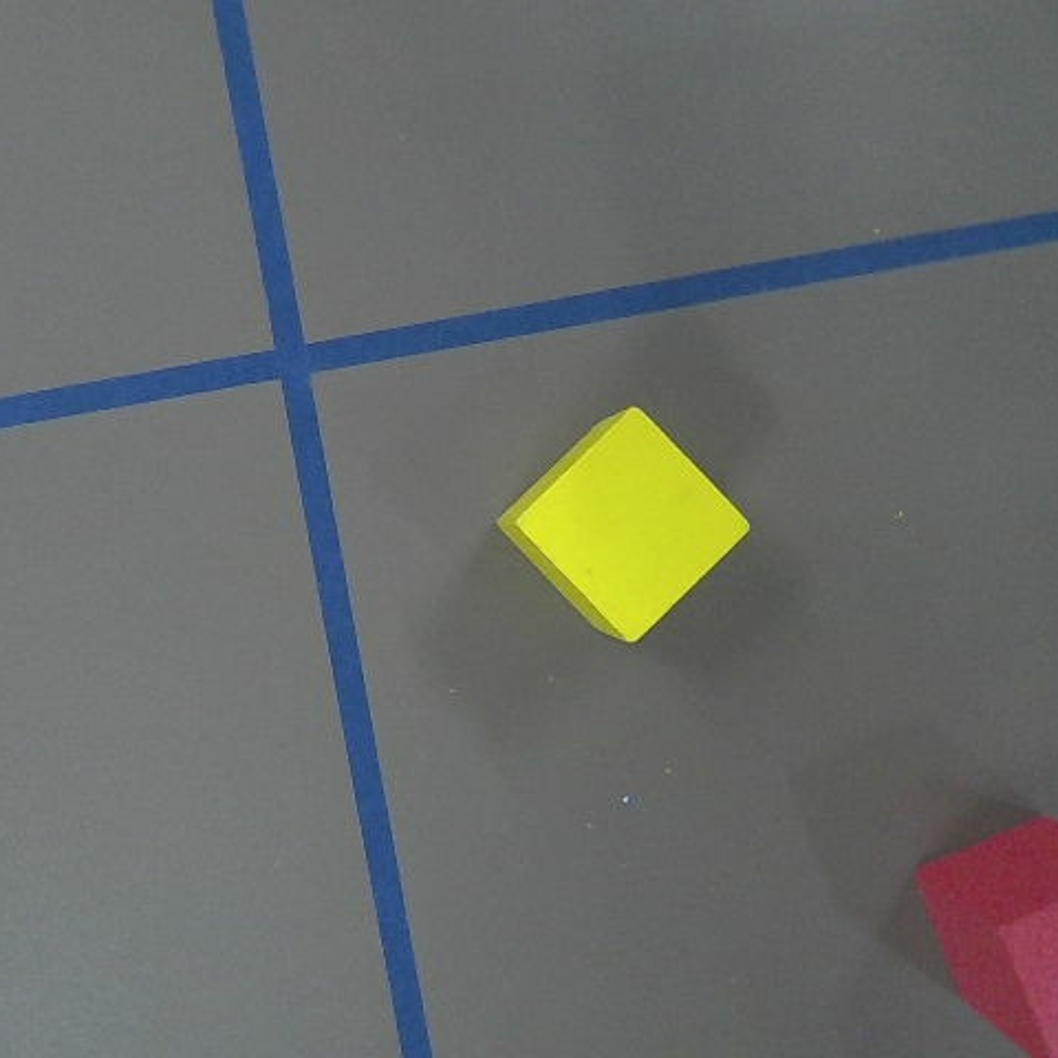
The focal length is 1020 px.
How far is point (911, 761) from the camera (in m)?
0.35
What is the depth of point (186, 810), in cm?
34.3
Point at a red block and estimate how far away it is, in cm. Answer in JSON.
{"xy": [1003, 898], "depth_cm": 31.0}
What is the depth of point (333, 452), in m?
0.34
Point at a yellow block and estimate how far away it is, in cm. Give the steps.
Pixel: (622, 523)
Endpoints: (562, 459), (687, 590)
Apparent span = √((687 − 562)² + (590 − 459)²) = 181 px
Real span ≈ 5.2 cm
Distance from the camera = focal length × real span / apparent span = 1020 × 5.2 / 181 = 29.3 cm
